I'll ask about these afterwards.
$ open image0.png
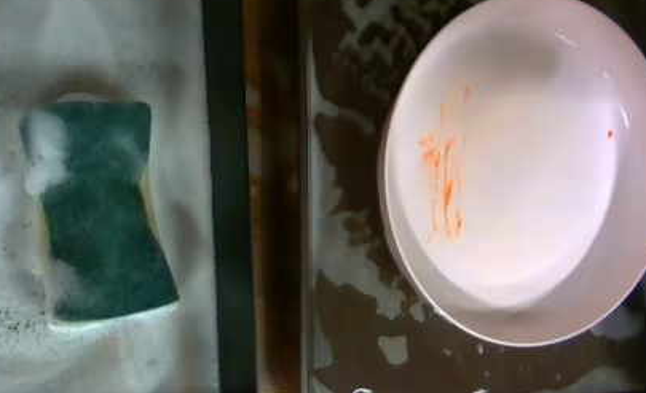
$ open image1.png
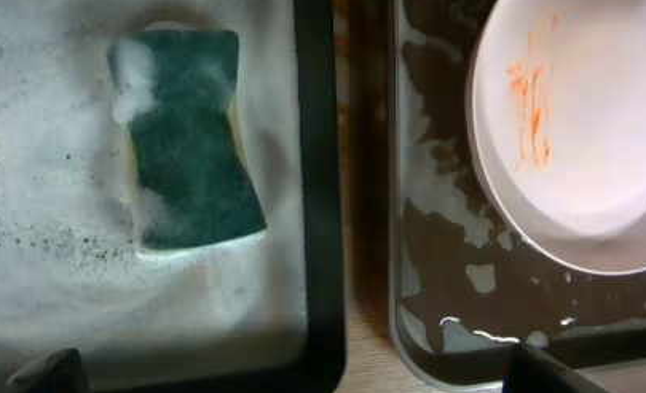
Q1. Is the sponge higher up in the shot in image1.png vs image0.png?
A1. Yes

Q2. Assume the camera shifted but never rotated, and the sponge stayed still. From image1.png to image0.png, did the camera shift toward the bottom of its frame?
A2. No

